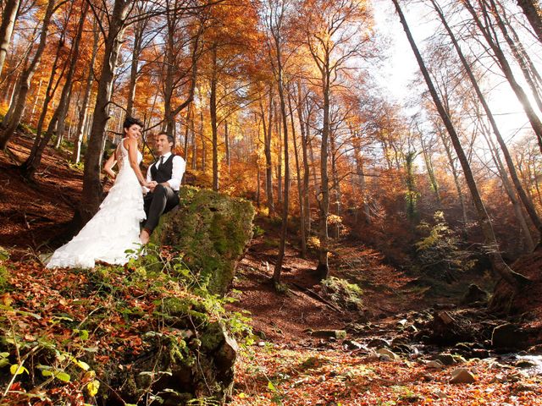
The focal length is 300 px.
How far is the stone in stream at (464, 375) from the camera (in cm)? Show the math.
Opposite edges: (449, 379), (475, 379)
True span ≈ 37.2 cm
Span in pixels = 475 - 449 = 26 px
Depth = focal length * true span / span in pixels = 300 * 37.2 / 26 = 429.2 cm
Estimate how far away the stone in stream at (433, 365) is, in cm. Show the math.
Opposite edges: (425, 365), (443, 365)
True span ≈ 31.4 cm
Span in pixels = 443 - 425 = 18 px
Depth = focal length * true span / span in pixels = 300 * 31.4 / 18 = 523.3 cm
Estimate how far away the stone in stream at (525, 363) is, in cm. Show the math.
Opposite edges: (515, 362), (538, 364)
True span ≈ 39.1 cm
Span in pixels = sqrt((538 - 515)^2 + (364 - 362)^2) = 23 px
Depth = focal length * true span / span in pixels = 300 * 39.1 / 23 = 510.0 cm
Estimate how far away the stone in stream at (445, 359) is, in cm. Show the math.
Opposite edges: (435, 359), (456, 359)
True span ≈ 39.7 cm
Span in pixels = 456 - 435 = 21 px
Depth = focal length * true span / span in pixels = 300 * 39.7 / 21 = 567.1 cm
